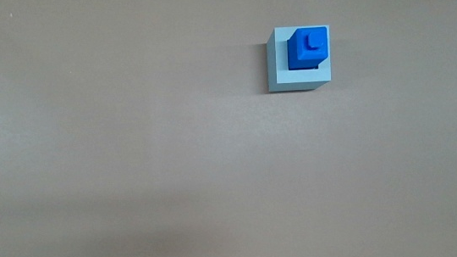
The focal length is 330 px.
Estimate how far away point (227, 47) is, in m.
0.605
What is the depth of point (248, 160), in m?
0.621
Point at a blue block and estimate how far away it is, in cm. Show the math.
Pixel: (309, 43)
Edge pixels: (287, 49), (327, 46)
Apparent size = √((327 - 287)² + (49 - 46)²) = 40 px
Physical size ≈ 6.3 cm
Distance = focal length × physical size / apparent size = 330 × 6.3 / 40 = 52.0 cm
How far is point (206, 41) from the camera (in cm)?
60.3
